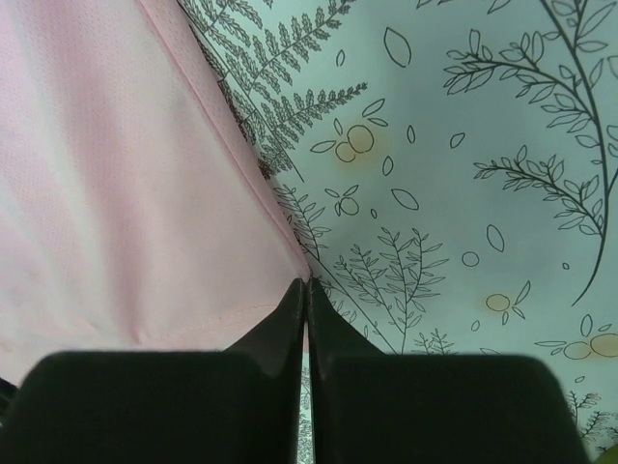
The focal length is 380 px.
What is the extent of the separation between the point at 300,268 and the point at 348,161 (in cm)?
4.8

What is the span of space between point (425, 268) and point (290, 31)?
0.291 feet

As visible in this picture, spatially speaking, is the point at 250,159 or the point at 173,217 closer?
the point at 250,159

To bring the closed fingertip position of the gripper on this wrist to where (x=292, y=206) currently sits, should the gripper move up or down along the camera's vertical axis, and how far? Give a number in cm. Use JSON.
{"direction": "up", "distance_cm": 3.0}

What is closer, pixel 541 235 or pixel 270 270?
pixel 541 235

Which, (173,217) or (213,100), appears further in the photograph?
(173,217)

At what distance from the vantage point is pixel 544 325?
13.8 cm

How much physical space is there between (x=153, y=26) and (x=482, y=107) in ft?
0.32

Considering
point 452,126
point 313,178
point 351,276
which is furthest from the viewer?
point 351,276

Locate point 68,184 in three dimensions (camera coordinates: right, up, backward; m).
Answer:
(-0.098, 0.021, -0.152)

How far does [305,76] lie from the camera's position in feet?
0.35

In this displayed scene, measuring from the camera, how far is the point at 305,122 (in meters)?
0.12

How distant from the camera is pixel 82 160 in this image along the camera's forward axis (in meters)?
0.14

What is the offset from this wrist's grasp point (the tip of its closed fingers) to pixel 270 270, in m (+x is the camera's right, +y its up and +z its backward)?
(-0.014, 0.006, -0.003)

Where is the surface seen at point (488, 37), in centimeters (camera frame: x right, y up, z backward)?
(4.4, 4.9, -9.2)

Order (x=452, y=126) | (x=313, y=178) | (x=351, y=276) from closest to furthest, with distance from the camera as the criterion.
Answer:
(x=452, y=126), (x=313, y=178), (x=351, y=276)

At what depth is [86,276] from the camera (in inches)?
7.16

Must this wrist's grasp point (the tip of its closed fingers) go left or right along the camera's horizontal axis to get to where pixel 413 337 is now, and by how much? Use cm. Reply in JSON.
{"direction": "right", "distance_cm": 4.5}

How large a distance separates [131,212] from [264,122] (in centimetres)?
7.2

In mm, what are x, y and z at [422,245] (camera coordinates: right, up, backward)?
(39, -3, -131)

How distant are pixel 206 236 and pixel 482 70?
0.11m

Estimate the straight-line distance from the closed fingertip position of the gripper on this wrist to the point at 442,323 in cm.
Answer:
5.7

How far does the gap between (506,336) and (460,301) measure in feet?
0.08

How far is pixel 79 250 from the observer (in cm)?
17.3

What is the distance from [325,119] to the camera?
114 millimetres

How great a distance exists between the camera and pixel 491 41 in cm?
9.2

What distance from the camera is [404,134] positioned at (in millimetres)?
111
